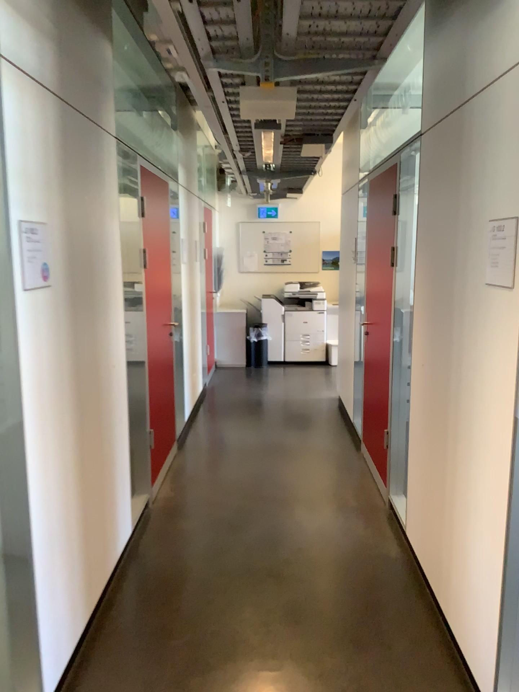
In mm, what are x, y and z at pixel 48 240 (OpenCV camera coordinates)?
(-708, -330, 1953)

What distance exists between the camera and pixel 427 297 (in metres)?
2.71

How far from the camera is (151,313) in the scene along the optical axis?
3.50 metres

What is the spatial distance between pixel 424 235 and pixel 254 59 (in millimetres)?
1121

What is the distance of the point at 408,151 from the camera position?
3.01 metres

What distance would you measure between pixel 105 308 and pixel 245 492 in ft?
5.80

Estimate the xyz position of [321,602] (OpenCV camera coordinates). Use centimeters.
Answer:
(29, 121, 264)

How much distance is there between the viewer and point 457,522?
2262mm

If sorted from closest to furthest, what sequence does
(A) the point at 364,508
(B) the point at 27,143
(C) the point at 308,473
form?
1. (B) the point at 27,143
2. (A) the point at 364,508
3. (C) the point at 308,473

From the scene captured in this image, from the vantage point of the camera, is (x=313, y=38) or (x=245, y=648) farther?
(x=245, y=648)

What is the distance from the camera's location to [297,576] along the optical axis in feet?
9.36

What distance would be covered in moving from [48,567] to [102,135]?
70.9 inches

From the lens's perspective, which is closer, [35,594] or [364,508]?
[35,594]

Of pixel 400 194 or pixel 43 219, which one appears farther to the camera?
pixel 400 194

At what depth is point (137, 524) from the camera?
11.0ft

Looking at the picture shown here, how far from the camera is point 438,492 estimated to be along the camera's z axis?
99.8 inches

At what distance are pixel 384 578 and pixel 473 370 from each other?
4.24ft

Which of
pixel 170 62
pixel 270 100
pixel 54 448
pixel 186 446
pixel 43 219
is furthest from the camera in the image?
pixel 186 446

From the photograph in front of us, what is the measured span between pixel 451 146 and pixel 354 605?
203 centimetres

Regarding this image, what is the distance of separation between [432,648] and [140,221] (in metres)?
2.63

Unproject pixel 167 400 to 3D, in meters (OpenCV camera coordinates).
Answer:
(-0.59, 0.40, 3.73)

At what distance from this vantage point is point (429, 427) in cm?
268

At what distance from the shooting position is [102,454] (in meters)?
2.60
